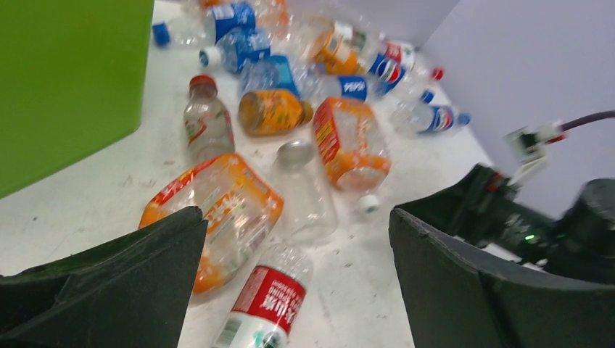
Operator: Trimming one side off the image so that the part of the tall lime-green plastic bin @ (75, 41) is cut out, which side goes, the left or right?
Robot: left
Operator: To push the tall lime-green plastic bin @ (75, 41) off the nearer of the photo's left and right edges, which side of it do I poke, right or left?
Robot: right
